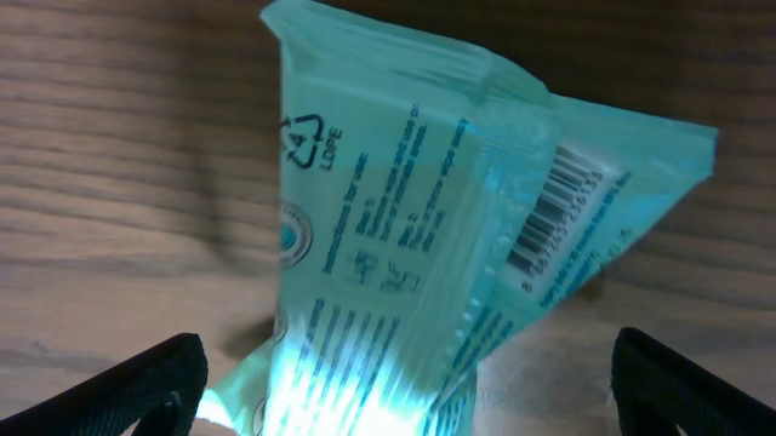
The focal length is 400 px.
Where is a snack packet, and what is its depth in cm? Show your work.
Location: (418, 126)
Endpoints: (281, 217), (525, 216)
Size in pixels = √((525 - 281)² + (217 - 216)²) = 244 px
Real size ≈ 4.3 cm
Distance = focal length × real size / size in pixels = 400 × 4.3 / 244 = 7.0 cm
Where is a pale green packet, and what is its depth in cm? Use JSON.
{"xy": [634, 158], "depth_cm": 6.9}
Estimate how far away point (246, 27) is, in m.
0.092
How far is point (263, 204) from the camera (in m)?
0.109
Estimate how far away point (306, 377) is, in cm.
8.2
